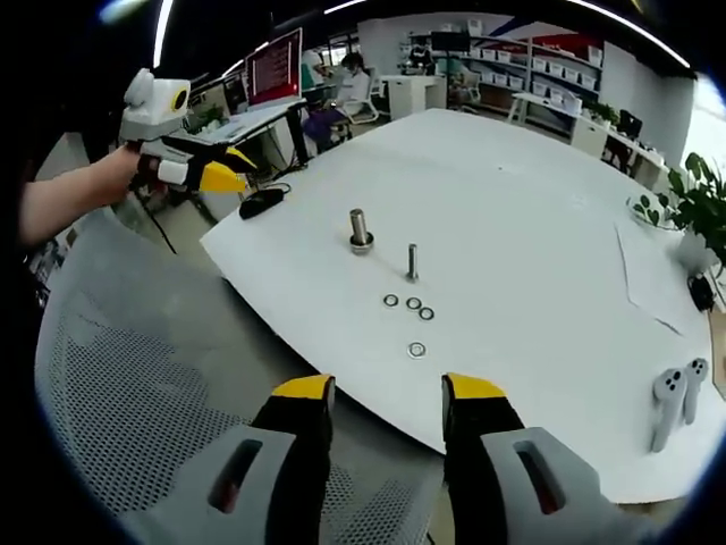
<question>Estimate how far from the lens the thinner bolt at pixel (413, 262) is. In cm, please.</question>
<answer>29.1</answer>
<question>Estimate how far from the lens the spot at (439, 69) is. In cm, please.</question>
<answer>294.7</answer>
<question>Estimate how far from the lens the spot at (337, 394) is. In cm, please.</question>
<answer>23.1</answer>
<question>Estimate how far from the lens the spot at (567, 236) is. In cm, please.</question>
<answer>34.0</answer>
